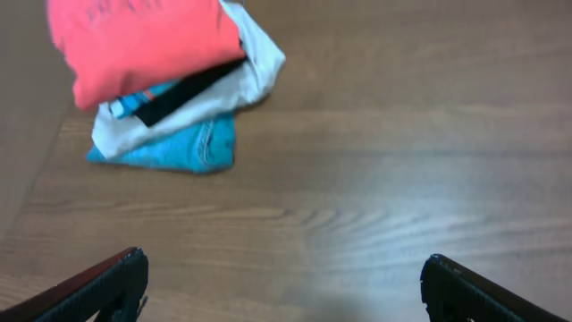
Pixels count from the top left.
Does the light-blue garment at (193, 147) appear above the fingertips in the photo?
Yes.
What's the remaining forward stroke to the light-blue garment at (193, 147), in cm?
About 32.5 cm along the axis.
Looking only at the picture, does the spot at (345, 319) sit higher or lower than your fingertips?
The spot at (345, 319) is lower in the picture.
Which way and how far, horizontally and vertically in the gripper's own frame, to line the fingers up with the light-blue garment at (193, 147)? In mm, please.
You'd move 139 mm left and 97 mm down.
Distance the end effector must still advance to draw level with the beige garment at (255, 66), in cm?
Approximately 39.7 cm.
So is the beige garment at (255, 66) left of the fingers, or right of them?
That's left.
